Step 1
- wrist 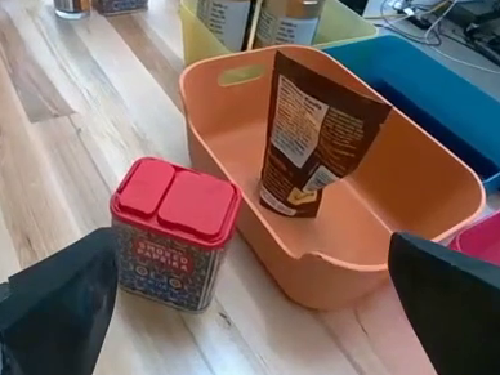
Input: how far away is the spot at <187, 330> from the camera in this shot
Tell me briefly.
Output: Around 0.256 m.
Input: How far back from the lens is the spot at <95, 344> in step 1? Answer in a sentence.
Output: The camera is 0.088 m from the spot at <95, 344> in step 1.
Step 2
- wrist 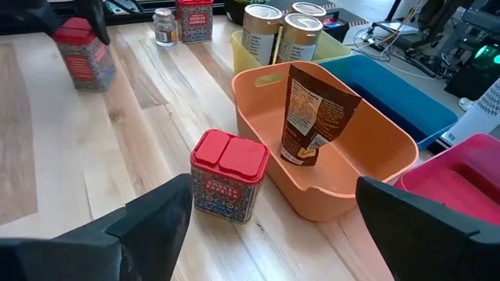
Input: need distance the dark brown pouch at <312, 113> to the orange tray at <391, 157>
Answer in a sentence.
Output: I get 0.108 m.
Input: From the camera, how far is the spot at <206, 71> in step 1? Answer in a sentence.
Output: The spot at <206, 71> in step 1 sits about 0.321 m away.
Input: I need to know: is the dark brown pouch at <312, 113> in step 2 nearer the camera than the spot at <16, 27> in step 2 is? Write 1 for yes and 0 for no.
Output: 1
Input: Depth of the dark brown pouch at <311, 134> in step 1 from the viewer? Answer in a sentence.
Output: The camera is 0.281 m from the dark brown pouch at <311, 134> in step 1.
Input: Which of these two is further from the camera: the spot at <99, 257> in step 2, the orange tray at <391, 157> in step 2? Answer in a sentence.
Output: It would be the orange tray at <391, 157> in step 2.
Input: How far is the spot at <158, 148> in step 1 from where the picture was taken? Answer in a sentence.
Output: That's 0.354 m.
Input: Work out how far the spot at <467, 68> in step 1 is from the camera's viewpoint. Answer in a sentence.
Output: It's 2.483 m away.
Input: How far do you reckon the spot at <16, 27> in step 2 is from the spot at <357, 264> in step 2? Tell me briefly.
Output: About 0.638 m.
